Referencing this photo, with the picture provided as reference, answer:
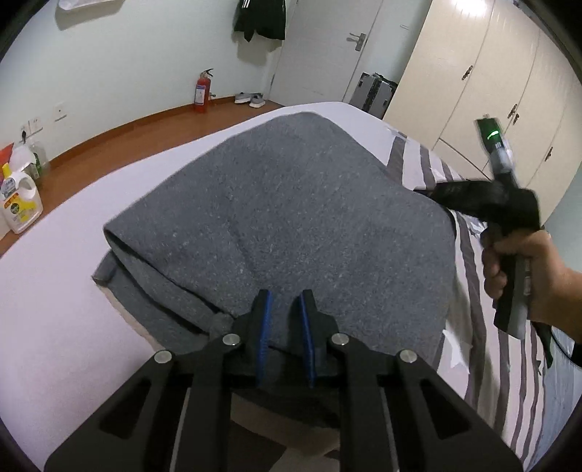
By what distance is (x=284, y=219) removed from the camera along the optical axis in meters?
0.157

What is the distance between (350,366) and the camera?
61mm

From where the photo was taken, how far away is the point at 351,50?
1.404m

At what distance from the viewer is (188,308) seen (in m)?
0.123

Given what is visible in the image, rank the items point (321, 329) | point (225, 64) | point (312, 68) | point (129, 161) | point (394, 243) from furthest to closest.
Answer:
point (312, 68) → point (225, 64) → point (129, 161) → point (394, 243) → point (321, 329)

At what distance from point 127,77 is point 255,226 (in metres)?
1.518

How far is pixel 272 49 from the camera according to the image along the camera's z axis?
166.6 cm

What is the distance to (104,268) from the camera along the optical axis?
13.1cm

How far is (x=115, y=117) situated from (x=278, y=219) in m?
1.532

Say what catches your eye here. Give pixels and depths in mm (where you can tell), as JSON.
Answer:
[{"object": "grey sweater", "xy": [276, 218], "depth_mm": 156}, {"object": "cuffed sleeve", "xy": [104, 272], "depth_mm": 130}, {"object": "bed", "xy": [55, 320]}]

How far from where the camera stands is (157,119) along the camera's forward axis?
1.264 metres

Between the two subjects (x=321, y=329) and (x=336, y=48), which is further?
(x=336, y=48)

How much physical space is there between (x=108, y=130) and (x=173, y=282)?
152.1 centimetres

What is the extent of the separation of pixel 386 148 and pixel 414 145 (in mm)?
279

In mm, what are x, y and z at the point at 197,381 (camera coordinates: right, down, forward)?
(-27, 44, 53)

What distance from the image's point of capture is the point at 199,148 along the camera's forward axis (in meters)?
0.289

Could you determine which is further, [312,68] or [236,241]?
[312,68]

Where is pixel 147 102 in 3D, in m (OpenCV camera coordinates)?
(-0.940, -0.916, 1.101)
